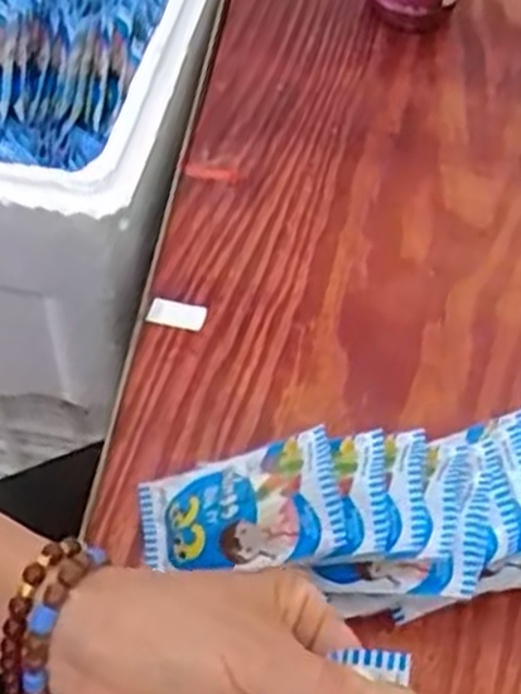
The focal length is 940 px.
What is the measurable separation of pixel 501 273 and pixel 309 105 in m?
0.18

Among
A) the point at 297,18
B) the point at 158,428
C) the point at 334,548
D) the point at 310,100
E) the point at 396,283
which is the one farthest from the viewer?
the point at 297,18

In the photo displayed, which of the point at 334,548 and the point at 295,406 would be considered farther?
the point at 295,406

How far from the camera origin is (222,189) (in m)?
0.61

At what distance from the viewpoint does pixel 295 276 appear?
57.2 cm

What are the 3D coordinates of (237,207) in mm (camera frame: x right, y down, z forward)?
(-14, -89, 610)

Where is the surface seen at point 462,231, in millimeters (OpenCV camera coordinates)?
(130, -74, 605)

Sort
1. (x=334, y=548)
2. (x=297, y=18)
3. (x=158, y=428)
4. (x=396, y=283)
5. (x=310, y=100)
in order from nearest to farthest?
(x=334, y=548)
(x=158, y=428)
(x=396, y=283)
(x=310, y=100)
(x=297, y=18)

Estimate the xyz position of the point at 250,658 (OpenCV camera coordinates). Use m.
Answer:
(-0.003, 0.107, 0.320)

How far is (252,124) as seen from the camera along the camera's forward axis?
2.180ft

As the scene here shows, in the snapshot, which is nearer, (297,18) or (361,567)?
(361,567)

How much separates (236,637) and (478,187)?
410mm

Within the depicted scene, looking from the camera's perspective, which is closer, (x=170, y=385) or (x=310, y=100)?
(x=170, y=385)

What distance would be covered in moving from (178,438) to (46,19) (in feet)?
1.27

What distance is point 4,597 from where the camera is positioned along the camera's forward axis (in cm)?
34.2

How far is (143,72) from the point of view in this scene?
2.213ft

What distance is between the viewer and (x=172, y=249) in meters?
0.59

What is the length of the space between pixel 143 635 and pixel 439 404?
0.26m

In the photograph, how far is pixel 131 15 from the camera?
0.72 meters

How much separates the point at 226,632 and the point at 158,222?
1.096 ft

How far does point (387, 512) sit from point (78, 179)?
11.24 inches

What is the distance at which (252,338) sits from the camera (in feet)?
1.81

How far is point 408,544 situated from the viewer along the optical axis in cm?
42.3
